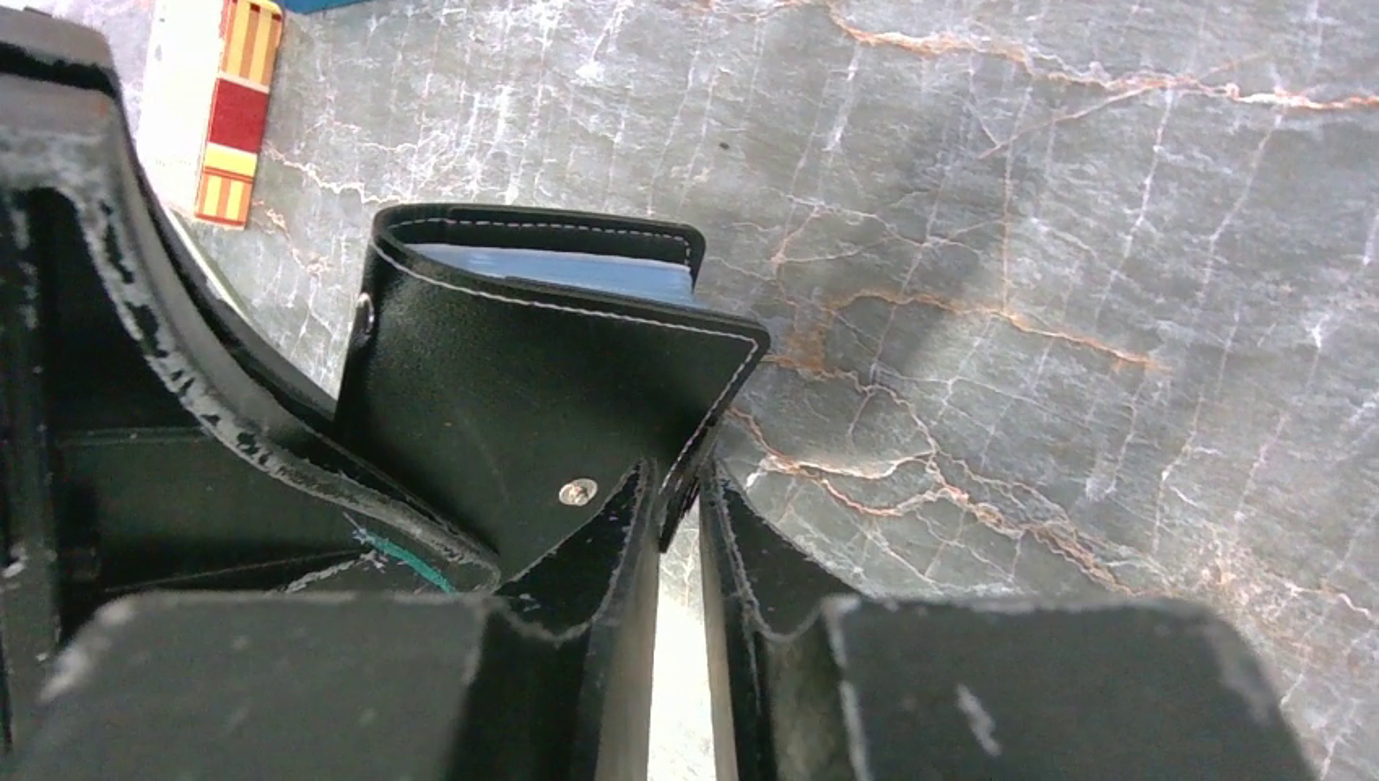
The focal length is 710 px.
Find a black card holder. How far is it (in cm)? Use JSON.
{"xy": [524, 383], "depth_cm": 13.0}
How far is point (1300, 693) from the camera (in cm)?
11.8
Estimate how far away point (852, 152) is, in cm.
15.8
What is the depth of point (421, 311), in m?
0.114
